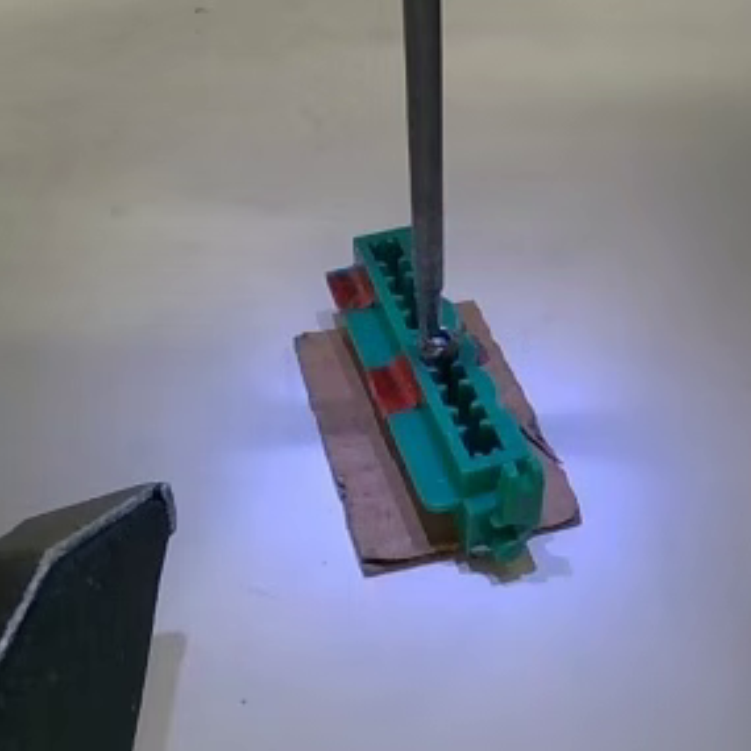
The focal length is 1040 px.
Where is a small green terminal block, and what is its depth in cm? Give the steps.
Location: (467, 457)
Endpoints: (387, 424), (483, 370)
Size in pixels = sqrt((483 - 387)^2 + (424 - 370)^2) = 110 px
Physical size ≈ 1.3 cm
Depth = focal length * physical size / size in pixels = 1040 * 1.3 / 110 = 12.3 cm
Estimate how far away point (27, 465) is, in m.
0.126
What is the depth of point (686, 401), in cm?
13.0
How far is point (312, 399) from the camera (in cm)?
13.5
